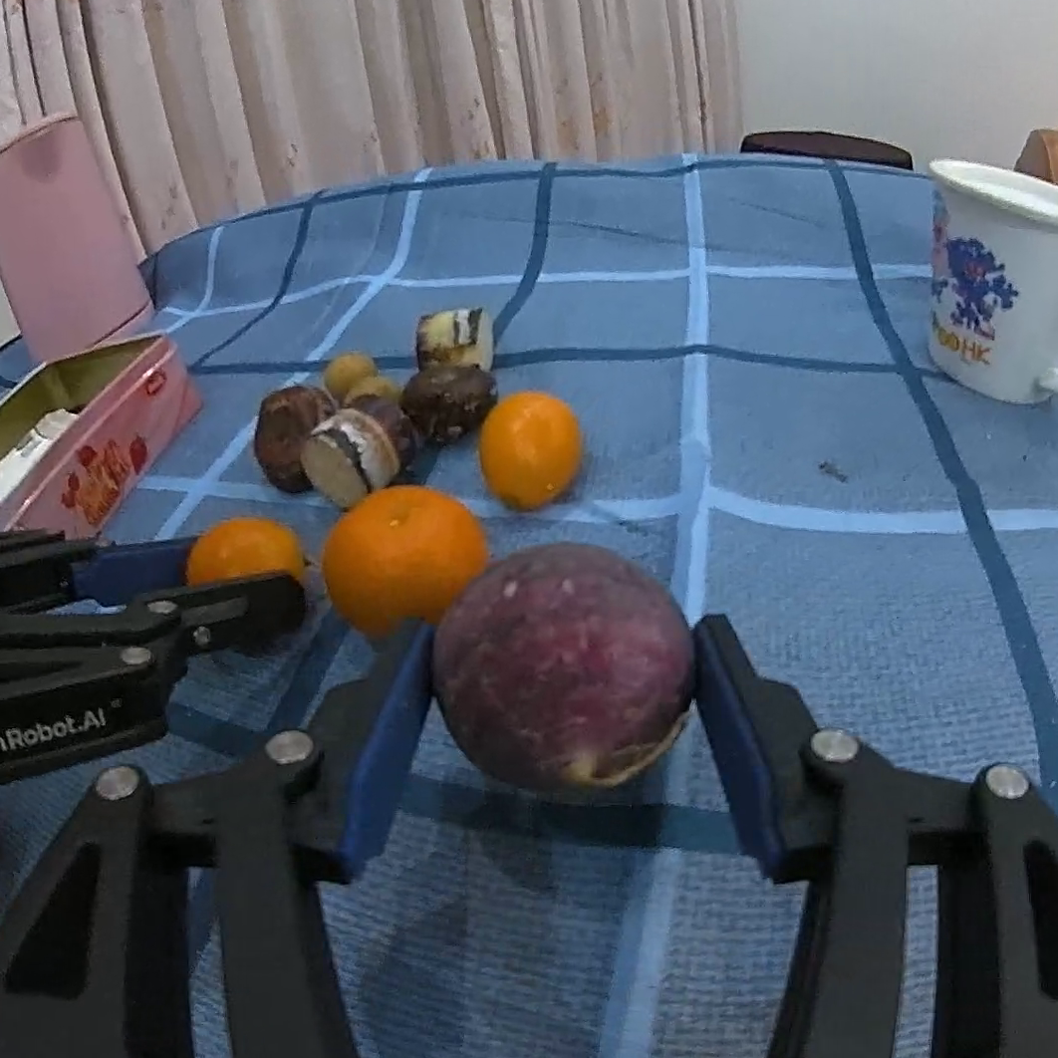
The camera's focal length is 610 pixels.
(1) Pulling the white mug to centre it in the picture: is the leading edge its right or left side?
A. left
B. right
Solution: A
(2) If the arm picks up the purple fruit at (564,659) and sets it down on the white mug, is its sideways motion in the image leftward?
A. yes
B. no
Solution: B
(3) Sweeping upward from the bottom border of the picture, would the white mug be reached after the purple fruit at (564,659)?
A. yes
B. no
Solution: A
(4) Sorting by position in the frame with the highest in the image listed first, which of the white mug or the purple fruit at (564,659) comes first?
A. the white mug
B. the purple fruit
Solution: A
